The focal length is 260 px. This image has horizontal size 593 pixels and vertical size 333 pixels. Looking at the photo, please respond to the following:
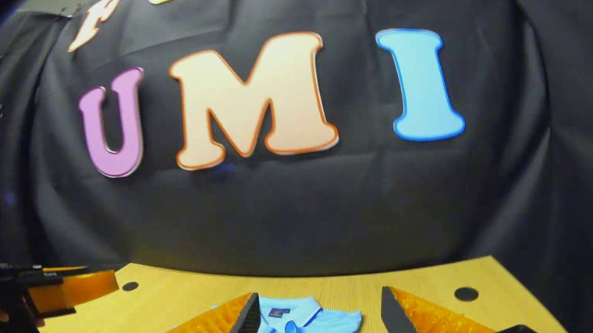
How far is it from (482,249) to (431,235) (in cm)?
19.8

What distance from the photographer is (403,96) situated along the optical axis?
480mm

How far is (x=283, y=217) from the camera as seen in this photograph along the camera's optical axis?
0.52 m

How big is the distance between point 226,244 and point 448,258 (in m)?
0.56

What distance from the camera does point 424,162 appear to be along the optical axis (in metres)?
0.48

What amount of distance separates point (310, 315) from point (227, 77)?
1.869 ft

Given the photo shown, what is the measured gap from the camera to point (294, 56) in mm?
488

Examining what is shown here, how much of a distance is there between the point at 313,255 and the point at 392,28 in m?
0.64

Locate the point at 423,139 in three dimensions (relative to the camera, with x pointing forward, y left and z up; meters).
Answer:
(0.479, -0.266, 0.069)

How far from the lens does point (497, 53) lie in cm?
44.6

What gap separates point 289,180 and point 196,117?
0.832ft

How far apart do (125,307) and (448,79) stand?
99.0 cm

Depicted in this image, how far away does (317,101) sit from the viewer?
489mm

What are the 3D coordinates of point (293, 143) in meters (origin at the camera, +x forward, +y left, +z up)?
(0.495, 0.006, 0.053)

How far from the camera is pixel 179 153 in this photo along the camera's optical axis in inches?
20.43

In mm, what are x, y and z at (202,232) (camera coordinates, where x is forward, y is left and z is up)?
(554, 230, -174)

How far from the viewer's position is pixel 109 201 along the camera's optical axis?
1.706 ft

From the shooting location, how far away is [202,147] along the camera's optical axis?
0.50 m
